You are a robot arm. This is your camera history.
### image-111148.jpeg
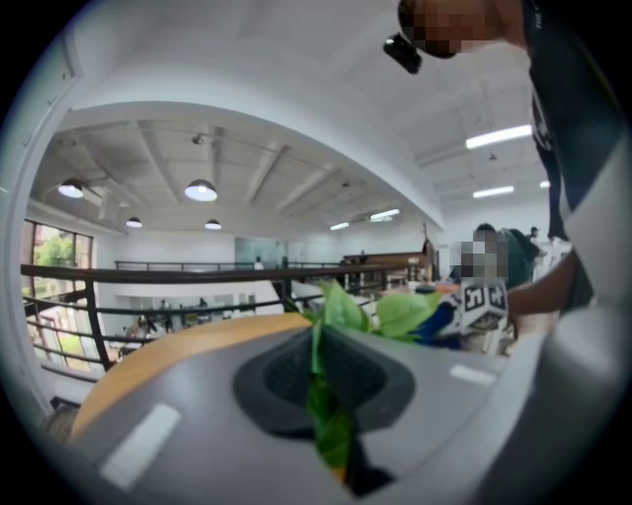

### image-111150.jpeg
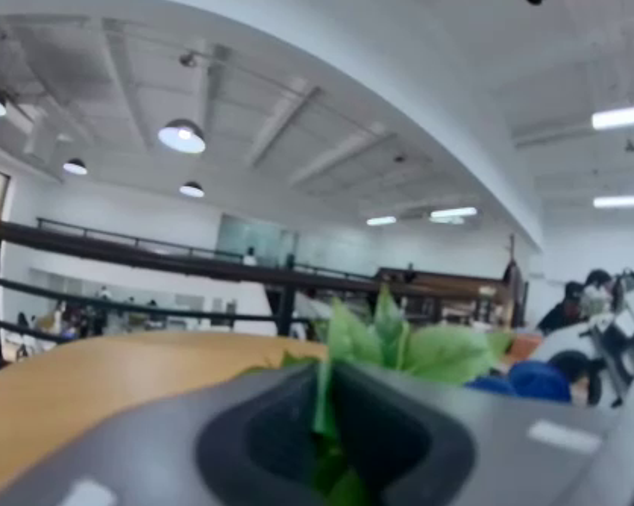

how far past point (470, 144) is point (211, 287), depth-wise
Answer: 4.48 m
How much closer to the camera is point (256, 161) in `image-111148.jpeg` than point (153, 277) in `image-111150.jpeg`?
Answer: 2.04 m
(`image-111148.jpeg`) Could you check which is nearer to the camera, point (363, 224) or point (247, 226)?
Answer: point (247, 226)
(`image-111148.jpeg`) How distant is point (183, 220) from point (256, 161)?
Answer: 3.88 m
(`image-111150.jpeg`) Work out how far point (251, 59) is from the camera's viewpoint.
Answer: 2.51 m
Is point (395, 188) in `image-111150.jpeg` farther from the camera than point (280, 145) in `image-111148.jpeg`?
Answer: yes
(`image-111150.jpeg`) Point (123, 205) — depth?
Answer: 4.79 m
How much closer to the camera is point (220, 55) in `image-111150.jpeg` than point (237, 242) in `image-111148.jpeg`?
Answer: 3.50 m
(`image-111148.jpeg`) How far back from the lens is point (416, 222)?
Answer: 5.26 m
